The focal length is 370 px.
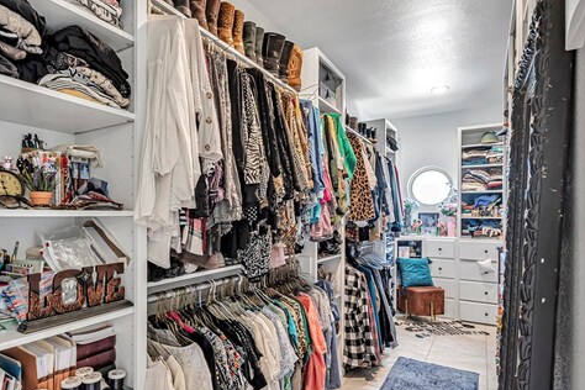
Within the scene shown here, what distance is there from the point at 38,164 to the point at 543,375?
4.38 ft

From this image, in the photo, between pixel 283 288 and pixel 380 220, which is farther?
pixel 380 220

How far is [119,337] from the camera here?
1.25 meters

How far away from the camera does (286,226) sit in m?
1.79

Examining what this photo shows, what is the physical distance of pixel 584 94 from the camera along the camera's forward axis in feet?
1.85

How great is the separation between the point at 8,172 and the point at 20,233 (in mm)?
327

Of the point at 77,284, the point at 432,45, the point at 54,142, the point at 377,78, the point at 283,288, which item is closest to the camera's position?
the point at 77,284

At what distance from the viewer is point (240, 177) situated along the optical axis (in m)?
1.47

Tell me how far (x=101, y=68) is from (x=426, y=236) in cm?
485

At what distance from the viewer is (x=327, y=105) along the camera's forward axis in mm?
2749

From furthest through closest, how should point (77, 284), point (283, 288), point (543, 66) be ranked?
point (283, 288), point (77, 284), point (543, 66)

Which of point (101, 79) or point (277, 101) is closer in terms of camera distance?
point (101, 79)

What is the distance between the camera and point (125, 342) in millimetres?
1235

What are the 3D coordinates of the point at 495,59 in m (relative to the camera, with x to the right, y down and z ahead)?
(1.86, -1.25, 3.68)

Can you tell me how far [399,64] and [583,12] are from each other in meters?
3.44

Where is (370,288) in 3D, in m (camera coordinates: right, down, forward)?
(0.65, 0.80, 3.20)

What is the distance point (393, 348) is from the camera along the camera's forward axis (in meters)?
3.69

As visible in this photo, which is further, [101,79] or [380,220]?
[380,220]

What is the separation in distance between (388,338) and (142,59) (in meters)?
3.07

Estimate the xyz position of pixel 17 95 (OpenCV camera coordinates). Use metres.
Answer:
(-0.78, -0.28, 0.97)

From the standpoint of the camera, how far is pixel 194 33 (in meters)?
1.34

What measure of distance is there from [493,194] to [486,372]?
2.30 metres

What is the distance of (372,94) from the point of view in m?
4.61
